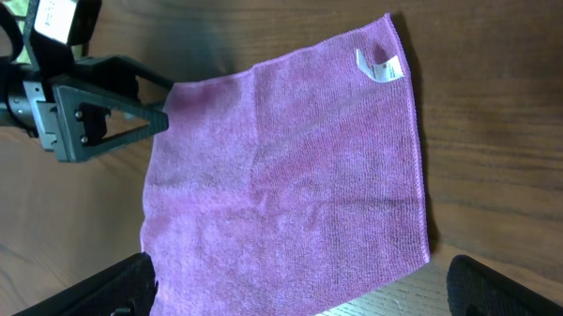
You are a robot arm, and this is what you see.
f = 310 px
<question>Compared with panning left, does panning the camera right carry less or more chance of the small white tag @ (382, 73) blocking the middle of the view?</question>
<answer>More</answer>
<question>Judged from the camera's view, is the sentence 'the small white tag @ (382, 73) is not on the gripper's right' false or true?</question>
<answer>False</answer>
